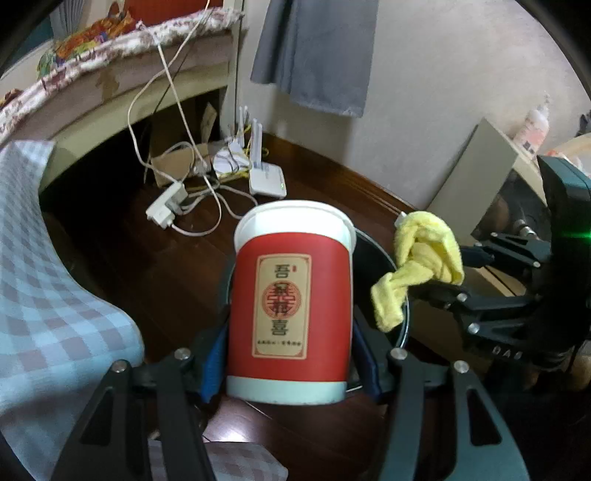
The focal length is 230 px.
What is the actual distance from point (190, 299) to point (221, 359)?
1.449ft

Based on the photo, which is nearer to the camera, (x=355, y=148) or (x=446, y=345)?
(x=446, y=345)

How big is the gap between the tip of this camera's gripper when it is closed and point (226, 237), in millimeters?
485

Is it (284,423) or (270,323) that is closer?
(270,323)

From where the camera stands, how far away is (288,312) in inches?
3.18

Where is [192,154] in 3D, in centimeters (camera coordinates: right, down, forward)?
(-30.6, -30.9, 62.2)

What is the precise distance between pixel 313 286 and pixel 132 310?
530 millimetres

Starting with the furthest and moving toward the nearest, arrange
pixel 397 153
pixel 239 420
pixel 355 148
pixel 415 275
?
pixel 355 148, pixel 397 153, pixel 239 420, pixel 415 275

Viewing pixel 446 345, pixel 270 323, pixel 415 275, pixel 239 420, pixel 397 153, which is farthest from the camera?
pixel 397 153

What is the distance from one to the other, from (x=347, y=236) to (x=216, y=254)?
492 millimetres

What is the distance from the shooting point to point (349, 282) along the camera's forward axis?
97 mm

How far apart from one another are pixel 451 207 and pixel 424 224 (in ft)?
1.368

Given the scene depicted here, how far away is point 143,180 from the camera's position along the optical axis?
0.641 m

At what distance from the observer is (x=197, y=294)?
0.486m

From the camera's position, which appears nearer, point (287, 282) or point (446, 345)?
point (287, 282)

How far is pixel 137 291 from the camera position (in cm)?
45.9

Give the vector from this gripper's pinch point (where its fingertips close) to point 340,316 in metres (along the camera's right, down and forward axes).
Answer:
(0.021, -0.009, -0.045)

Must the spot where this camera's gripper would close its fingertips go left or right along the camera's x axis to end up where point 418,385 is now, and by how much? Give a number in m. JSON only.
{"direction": "right", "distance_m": 0.042}

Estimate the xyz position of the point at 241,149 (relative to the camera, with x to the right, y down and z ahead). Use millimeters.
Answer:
(-173, -377, 759)

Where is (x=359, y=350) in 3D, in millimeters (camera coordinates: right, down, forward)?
(30, 41, 85)

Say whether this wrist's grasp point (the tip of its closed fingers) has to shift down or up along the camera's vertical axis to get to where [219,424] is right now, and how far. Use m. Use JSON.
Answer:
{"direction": "down", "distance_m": 0.307}

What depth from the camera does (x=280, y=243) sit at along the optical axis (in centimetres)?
9.2

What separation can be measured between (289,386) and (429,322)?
0.445 m

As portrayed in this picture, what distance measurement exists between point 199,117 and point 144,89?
1.197 ft

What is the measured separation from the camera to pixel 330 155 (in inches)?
27.54

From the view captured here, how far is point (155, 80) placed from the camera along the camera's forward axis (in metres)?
0.382

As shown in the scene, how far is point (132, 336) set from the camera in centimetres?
11.6
